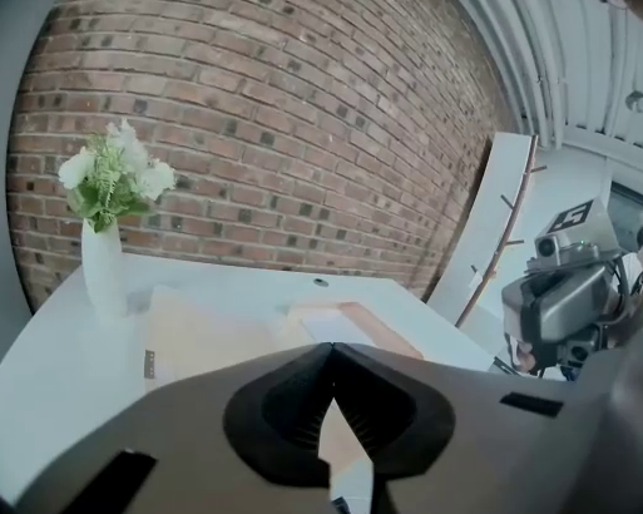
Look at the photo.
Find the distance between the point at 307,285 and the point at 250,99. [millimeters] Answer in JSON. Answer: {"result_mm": 585}
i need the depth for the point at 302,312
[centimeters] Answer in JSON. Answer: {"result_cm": 46.9}
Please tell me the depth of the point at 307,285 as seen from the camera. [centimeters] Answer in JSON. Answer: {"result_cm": 63.3}
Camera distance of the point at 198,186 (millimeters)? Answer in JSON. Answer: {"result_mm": 454}
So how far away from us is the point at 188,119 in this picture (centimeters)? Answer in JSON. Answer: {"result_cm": 36.6}
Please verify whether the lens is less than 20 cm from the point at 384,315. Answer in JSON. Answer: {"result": false}
